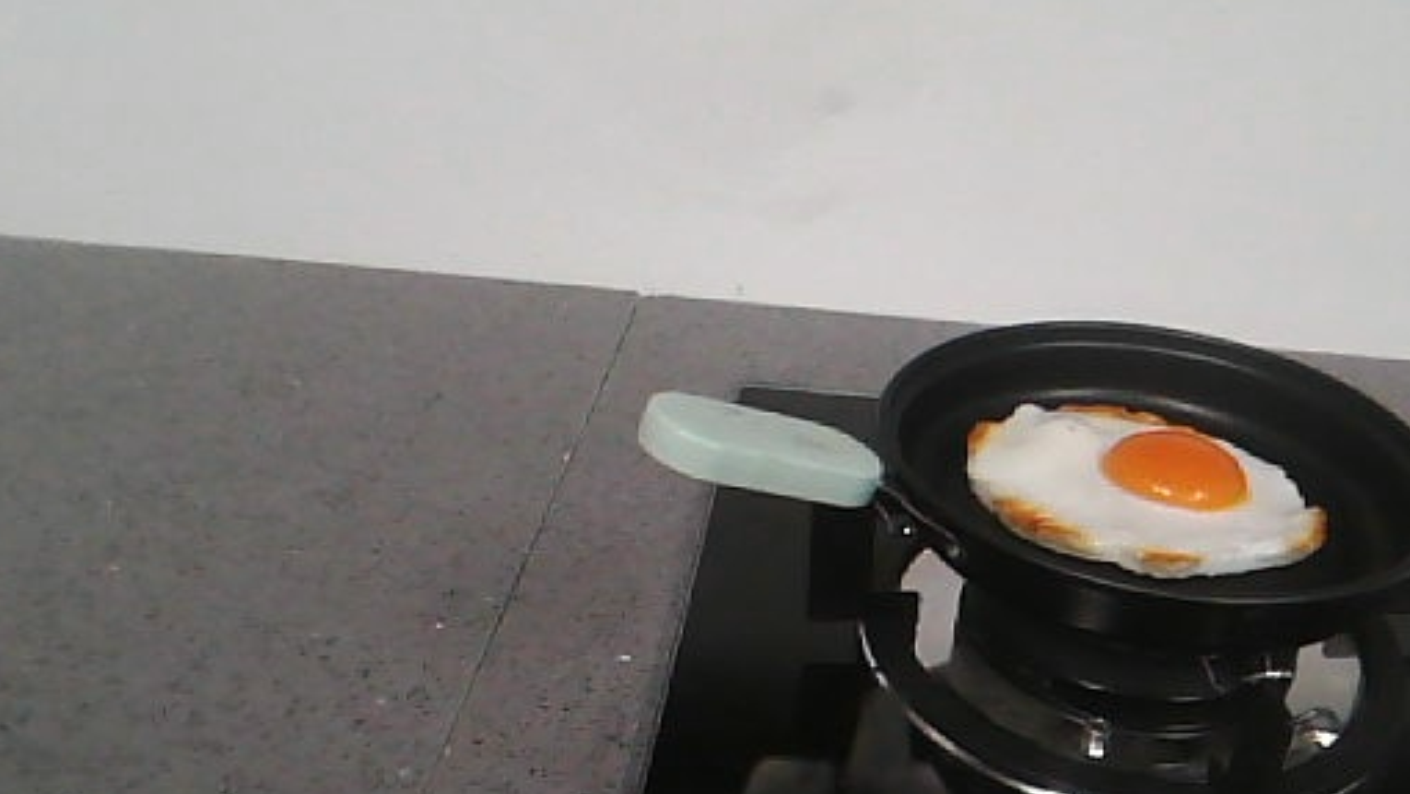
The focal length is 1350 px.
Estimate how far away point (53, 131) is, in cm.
65.2
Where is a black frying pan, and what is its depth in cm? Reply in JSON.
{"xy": [1356, 460], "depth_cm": 44.1}
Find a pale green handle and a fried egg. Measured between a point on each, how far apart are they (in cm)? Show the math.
Pale green handle: pixel (758, 449), depth ≈ 32.7 cm
Fried egg: pixel (1143, 488), depth ≈ 40.2 cm
Gap in the image plane ≈ 10.9 cm
Depth gap = 40.2 - 32.7 = 7.5 cm
Total distance = √(gap in the image plane² + depth gap²) = √(10.9² + 7.5²) = 13.2 cm
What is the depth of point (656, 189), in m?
0.66
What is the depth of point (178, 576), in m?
0.46
